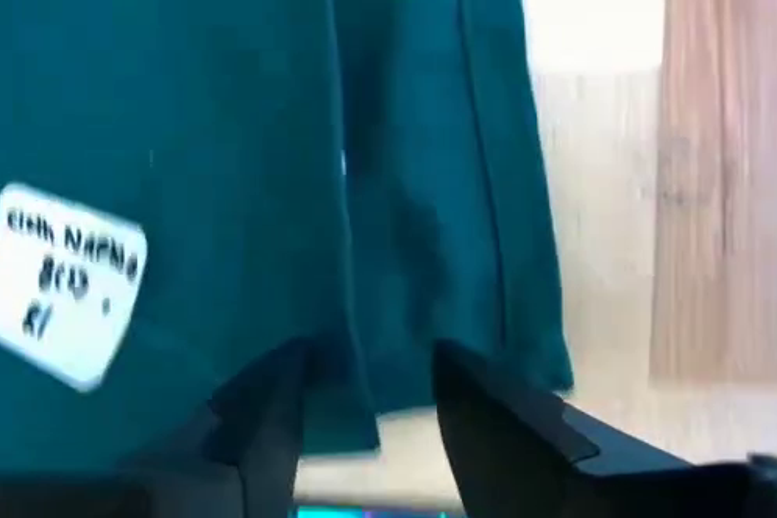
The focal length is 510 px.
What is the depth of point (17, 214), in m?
0.116
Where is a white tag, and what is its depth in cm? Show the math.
Position in the image: (50, 301)
Opposite edges: (30, 360), (82, 206)
Size in the image = sqrt((82 - 30)**2 + (360 - 206)**2) = 163 px
Actual size ~ 3.9 cm
Distance from the camera = focal length * actual size / size in the image = 510 * 3.9 / 163 = 12.2 cm
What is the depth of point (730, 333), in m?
0.114
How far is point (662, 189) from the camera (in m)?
0.113
